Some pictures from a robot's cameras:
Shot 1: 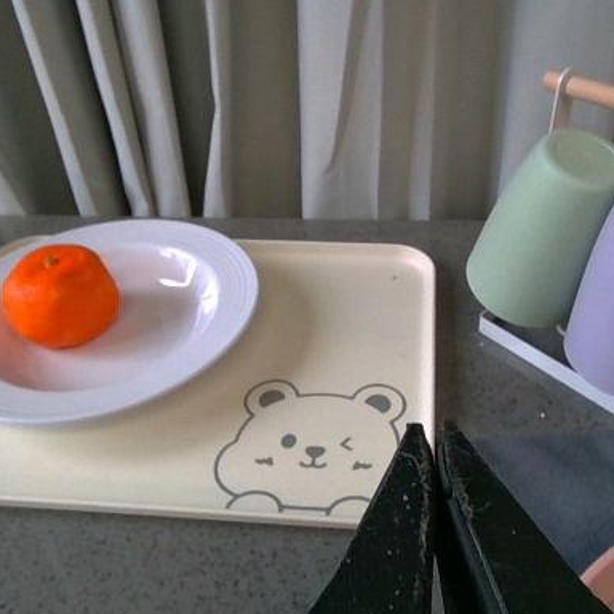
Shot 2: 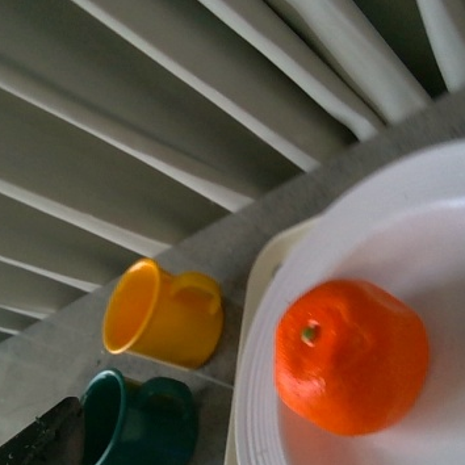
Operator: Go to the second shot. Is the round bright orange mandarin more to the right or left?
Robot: right
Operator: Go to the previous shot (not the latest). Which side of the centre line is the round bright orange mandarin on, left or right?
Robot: left
